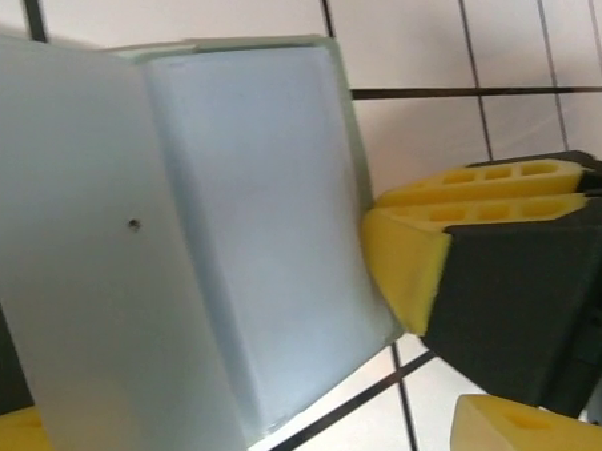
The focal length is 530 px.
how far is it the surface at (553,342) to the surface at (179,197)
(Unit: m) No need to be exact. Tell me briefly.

approx 0.10 m

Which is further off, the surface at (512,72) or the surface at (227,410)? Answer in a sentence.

The surface at (512,72) is further away.

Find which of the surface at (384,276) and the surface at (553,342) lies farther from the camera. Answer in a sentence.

I'd go with the surface at (384,276).

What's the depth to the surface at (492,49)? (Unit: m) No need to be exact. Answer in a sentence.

The surface at (492,49) sits about 0.27 m away.

